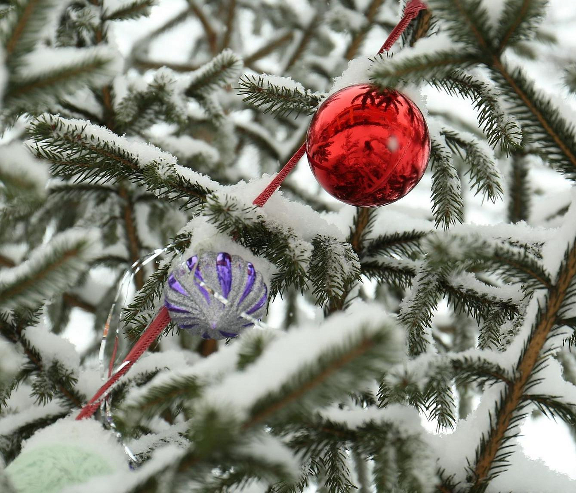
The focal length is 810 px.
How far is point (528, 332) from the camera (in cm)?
43.8
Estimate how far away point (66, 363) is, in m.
0.59
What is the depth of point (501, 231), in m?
0.58
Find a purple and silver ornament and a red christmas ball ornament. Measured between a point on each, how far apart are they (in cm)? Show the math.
Purple and silver ornament: pixel (216, 295), depth ≈ 48.6 cm
Red christmas ball ornament: pixel (368, 145), depth ≈ 49.2 cm
Offset in the image plane ≈ 13.0 cm
Depth offset = 49.2 - 48.6 = 0.6 cm
Distance = sqrt(offset in the image plane^2 + depth offset^2) = sqrt(13.0^2 + 0.6^2) = 13.0 cm
